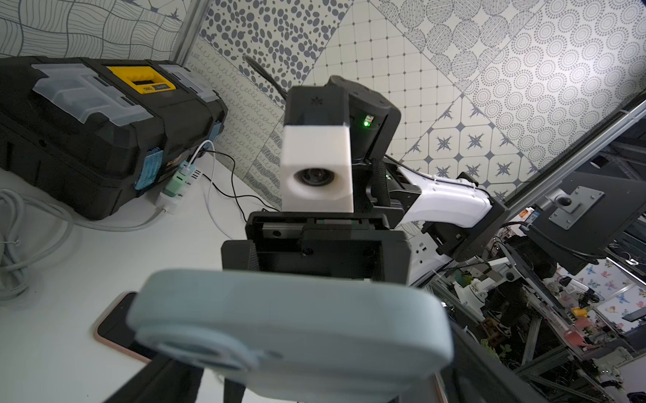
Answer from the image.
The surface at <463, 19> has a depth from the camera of 59.1 cm.
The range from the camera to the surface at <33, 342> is 30.1 cm.
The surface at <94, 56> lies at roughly 53.6 cm from the camera.
